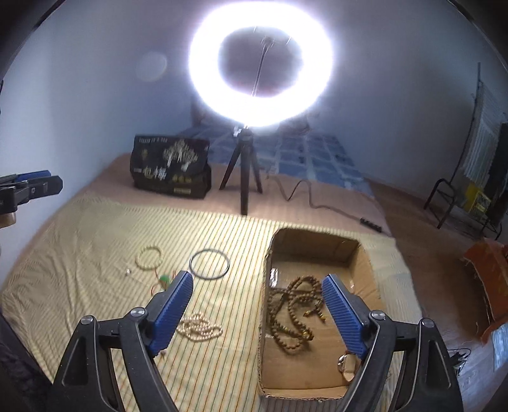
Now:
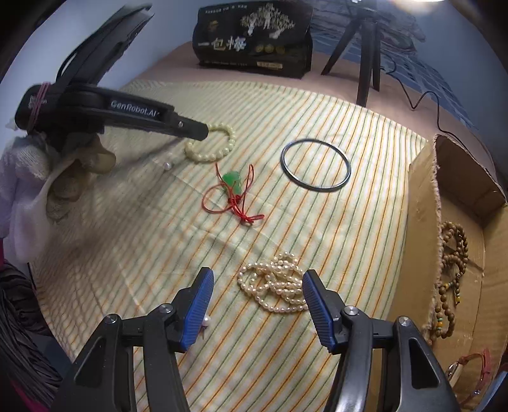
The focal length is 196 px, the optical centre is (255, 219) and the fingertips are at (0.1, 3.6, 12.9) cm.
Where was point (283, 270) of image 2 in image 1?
[196, 320]
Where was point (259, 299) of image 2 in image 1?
[188, 335]
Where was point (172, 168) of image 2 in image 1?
[130, 273]
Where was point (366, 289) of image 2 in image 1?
[244, 324]
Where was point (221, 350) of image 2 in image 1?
[174, 365]
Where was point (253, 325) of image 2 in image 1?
[187, 349]
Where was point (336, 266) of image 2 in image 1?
[224, 314]
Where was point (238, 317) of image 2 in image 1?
[179, 346]
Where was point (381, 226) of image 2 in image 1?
[249, 291]
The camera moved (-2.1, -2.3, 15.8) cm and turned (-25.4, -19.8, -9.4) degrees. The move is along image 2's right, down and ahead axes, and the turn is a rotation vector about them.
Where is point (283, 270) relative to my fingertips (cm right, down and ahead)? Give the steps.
In image 1: (196, 320)
Lens distortion: too large to triangulate
Depth by eye ≈ 13.9 cm
Right of the camera = (x - centre x) · depth / focal length = (283 - 255) · 13.9 / 196 = 2.0 cm
Down from the camera = (y - centre y) · depth / focal length = (270 - 219) · 13.9 / 196 = 3.6 cm
Offset = (right, down, depth) - fingertips = (2.0, 3.6, 13.9) - (0.1, 3.6, 12.9) = (1.9, 0.0, 1.0) cm
Between the fingers? maybe
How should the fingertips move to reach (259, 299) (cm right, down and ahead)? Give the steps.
In image 1: (188, 335)
Lens distortion: too large to triangulate
Depth by eye ≈ 13.1 cm
Right of the camera ≈ 0.3 cm
Down from the camera ≈ 5.7 cm
Offset = (right, down, depth) - fingertips = (0.3, 5.7, 13.1) - (0.1, 3.6, 12.9) = (0.2, 2.1, 0.2) cm
Between the fingers? no
